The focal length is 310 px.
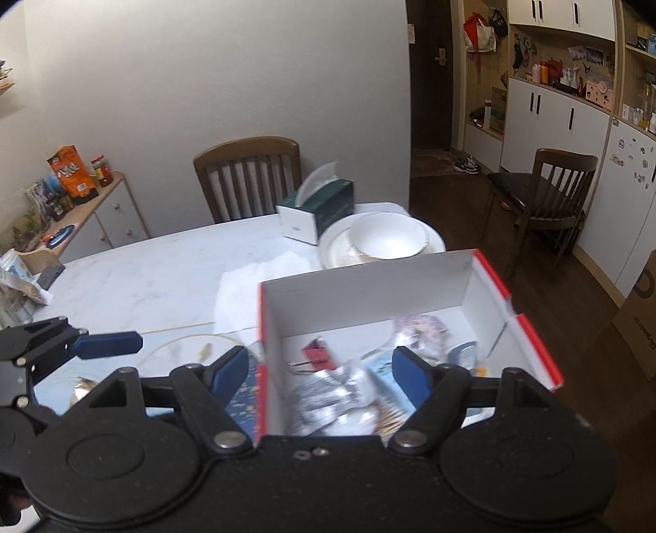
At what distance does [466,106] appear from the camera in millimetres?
2371

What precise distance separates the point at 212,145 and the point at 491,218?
5.977 feet

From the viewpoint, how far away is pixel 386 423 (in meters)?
0.285

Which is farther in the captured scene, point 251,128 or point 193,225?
point 193,225

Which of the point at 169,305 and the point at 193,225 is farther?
the point at 193,225

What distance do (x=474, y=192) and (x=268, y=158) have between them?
5.891 ft

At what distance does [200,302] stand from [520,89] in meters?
2.452

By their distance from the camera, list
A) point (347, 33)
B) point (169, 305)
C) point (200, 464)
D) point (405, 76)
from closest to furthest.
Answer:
point (200, 464) < point (169, 305) < point (347, 33) < point (405, 76)

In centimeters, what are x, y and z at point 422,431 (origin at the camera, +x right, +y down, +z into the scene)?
(2.2, 3.3, 5.8)

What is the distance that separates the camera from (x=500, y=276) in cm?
148.4

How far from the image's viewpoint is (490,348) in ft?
1.128

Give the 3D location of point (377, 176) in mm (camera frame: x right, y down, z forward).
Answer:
(256, -478, 1327)

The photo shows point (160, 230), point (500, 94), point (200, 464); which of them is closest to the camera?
point (200, 464)

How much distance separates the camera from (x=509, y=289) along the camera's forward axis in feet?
4.606

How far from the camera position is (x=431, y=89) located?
93.45 inches

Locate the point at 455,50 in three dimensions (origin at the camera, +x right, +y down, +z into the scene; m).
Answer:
(1.253, -2.159, 2.058)

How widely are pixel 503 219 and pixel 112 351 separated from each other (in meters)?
2.275

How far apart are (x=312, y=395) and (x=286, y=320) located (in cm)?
11.6

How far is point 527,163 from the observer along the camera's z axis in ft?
5.780

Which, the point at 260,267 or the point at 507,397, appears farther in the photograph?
the point at 260,267

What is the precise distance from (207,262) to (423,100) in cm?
280.0

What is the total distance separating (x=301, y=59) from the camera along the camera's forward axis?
94.1 cm

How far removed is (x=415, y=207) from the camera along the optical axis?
207.1cm
